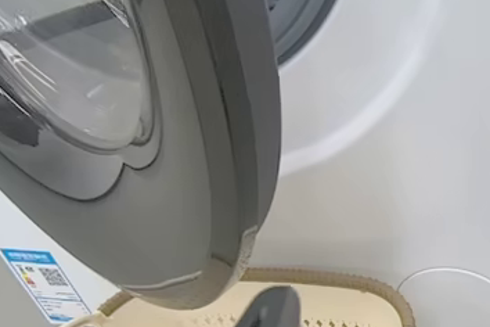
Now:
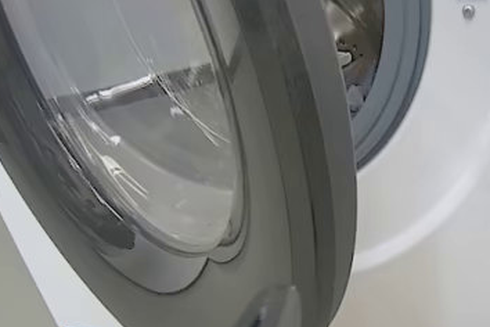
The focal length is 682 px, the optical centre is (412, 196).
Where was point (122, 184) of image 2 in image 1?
[24, 74]
